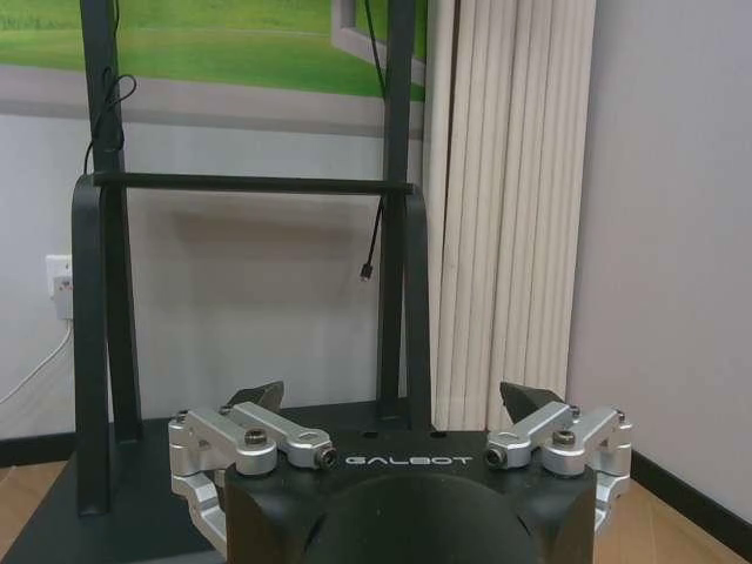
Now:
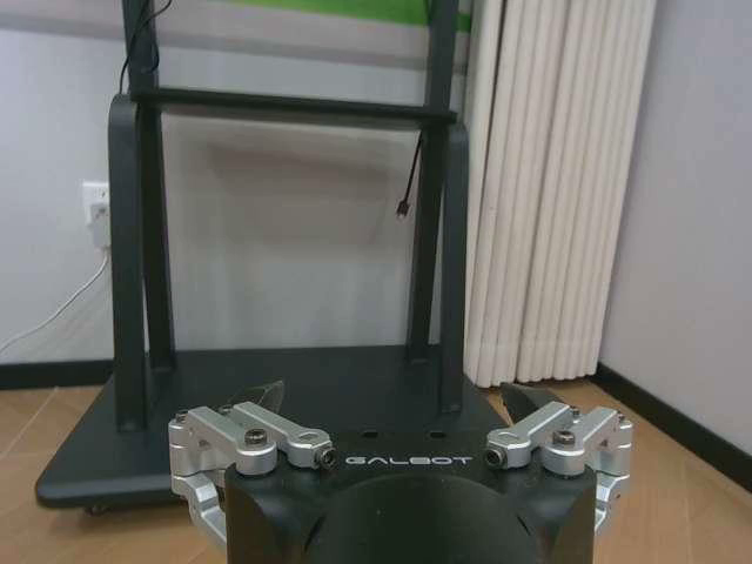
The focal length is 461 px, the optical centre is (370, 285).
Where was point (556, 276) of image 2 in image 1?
[518, 327]
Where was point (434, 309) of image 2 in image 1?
[402, 365]
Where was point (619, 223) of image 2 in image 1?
[575, 273]
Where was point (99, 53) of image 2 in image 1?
[63, 131]
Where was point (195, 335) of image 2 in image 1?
[162, 403]
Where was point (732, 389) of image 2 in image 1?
[689, 433]
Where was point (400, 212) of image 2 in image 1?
[363, 275]
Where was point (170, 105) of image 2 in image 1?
[134, 185]
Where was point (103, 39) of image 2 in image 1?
[68, 118]
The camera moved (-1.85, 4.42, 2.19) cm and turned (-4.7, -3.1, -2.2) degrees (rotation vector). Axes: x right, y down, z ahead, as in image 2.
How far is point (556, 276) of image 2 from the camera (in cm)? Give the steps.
Same point in image 1: (518, 327)
Lens distortion: small
With the camera's turn undone = (518, 327) rotated by (4.7, 3.1, 2.2) degrees = (544, 296)
Parallax in y = 296 - 276 = 20 px
Pixels from centre = 296 - 285 = 11 px
Depth = (focal length * move down - pixels from centre * move ahead) / parallax = (461 * 4.42 - 11 * 2.19) / 20 = (2037.62 - 24.09) / 20 = 2013.53 / 20 = 100.7 cm
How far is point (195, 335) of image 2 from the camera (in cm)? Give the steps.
Same point in image 1: (162, 403)
Lens distortion: small
With the camera's turn undone = (162, 403) rotated by (4.7, 3.1, 2.2) degrees = (191, 354)
Parallax in y = 354 - 335 = 19 px
Pixels from centre = 354 - 285 = 69 px
Depth = (focal length * move down - pixels from centre * move ahead) / parallax = (461 * 4.42 - 69 * 2.19) / 19 = (2037.62 - 151.11) / 19 = 1886.51 / 19 = 99.3 cm
